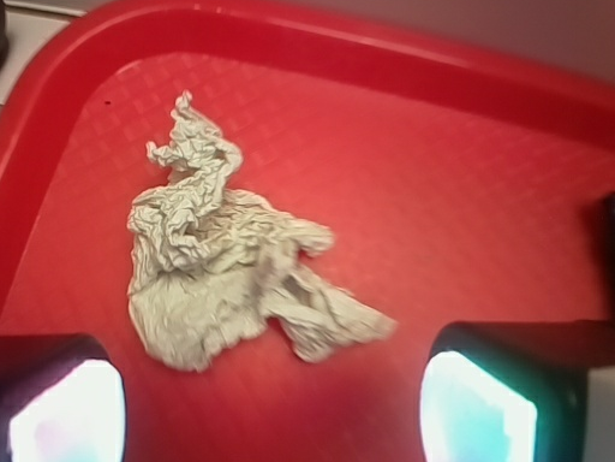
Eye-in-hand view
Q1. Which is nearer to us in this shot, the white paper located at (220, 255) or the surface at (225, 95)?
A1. the white paper located at (220, 255)

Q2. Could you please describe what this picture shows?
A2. A crumpled, off-white piece of paper or tissue lies in a red tray, with the two glowing tips of a gripper visible at the lower edges.

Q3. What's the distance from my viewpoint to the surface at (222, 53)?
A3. 0.146 m

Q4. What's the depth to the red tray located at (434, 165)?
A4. 0.149 m

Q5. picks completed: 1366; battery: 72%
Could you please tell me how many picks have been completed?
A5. 1366 picks have been completed.

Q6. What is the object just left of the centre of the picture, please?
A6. It is a crumpled, off-white piece of what looks like paper or tissue.

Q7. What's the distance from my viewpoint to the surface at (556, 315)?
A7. 0.140 m

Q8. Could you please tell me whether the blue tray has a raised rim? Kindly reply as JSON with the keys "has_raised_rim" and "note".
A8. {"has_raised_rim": true, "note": "The tray is red, not blue."}

